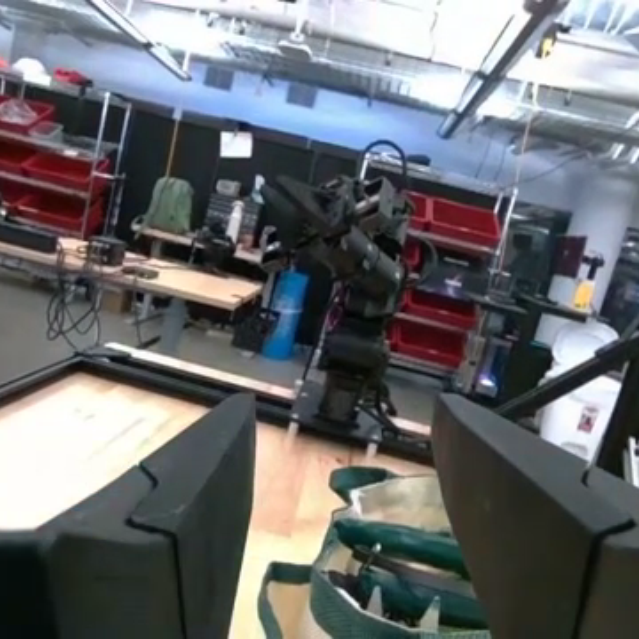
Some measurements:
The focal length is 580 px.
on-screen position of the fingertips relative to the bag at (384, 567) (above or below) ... Above
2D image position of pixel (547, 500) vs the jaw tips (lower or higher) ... Lower
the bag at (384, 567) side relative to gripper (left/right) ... Right
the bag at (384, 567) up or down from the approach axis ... Down
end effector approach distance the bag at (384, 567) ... 3.5 in
